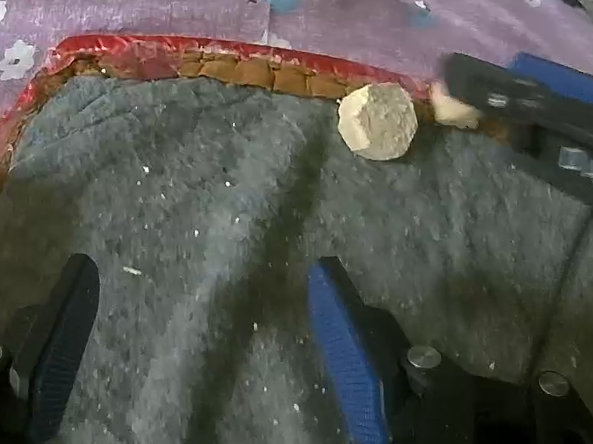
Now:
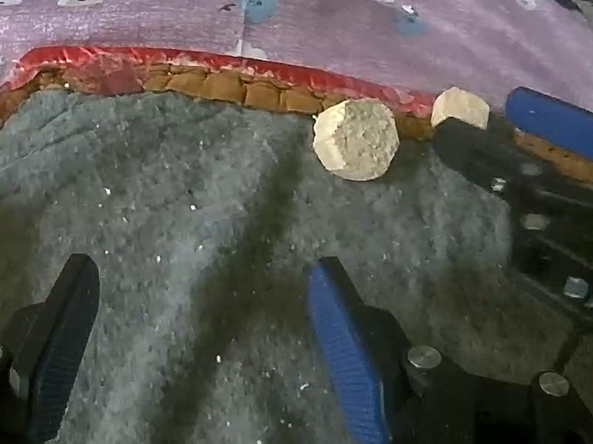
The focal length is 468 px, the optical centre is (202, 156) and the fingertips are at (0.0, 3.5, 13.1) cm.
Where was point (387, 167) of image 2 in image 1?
[407, 147]
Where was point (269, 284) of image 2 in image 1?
[301, 255]
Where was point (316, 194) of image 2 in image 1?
[342, 172]
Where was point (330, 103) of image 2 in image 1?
[353, 88]
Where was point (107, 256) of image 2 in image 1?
[146, 231]
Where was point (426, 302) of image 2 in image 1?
[446, 275]
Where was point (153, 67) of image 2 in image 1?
[186, 55]
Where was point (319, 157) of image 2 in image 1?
[344, 138]
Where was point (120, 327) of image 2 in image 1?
[161, 297]
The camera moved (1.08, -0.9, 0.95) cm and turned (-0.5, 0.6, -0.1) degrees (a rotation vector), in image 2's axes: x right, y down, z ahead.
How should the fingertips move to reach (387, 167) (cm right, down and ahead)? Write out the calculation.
Same point in image 1: (407, 147)
Lens distortion: significant, but it mostly cancels in the depth
Without the rotation = (407, 147) rotated by (0.5, -0.6, 0.1) degrees = (401, 143)
Parallax in y = 143 - 167 = -24 px
Pixels from centre = 143 - 156 = -13 px
Depth = (focal length * move down - pixels from centre * move ahead) / parallax = (468 * (-0.9) - (-13) * 0.95) / (-24) = (-421.2 - (-12.35)) / (-24) = -408.85 / (-24) = 17.0 cm
Right of the camera ≈ 7.1 cm
Down from the camera ≈ 0.4 cm
Offset = (right, down, depth) - fingertips = (7.1, 0.4, 17.0) - (0.0, 3.5, 13.1) = (7.1, -3.1, 3.9) cm
Would closing now pinch that exact spot? no
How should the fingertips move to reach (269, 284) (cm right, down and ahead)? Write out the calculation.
Same point in image 1: (301, 255)
Lens distortion: small
Without the rotation = (301, 255) rotated by (0.5, -0.6, 0.1) degrees = (296, 251)
Parallax in y = 251 - 284 = -33 px
Pixels from centre = 251 - 156 = 95 px
Depth = (focal length * move down - pixels from centre * move ahead) / parallax = (468 * (-0.9) - 95 * 0.95) / (-33) = (-421.2 - 90.25) / (-33) = -511.45 / (-33) = 15.5 cm
Right of the camera ≈ 2.3 cm
Down from the camera ≈ 4.4 cm
Offset = (right, down, depth) - fingertips = (2.3, 4.4, 15.5) - (0.0, 3.5, 13.1) = (2.3, 0.9, 2.4) cm
Would closing now pinch that exact spot? no
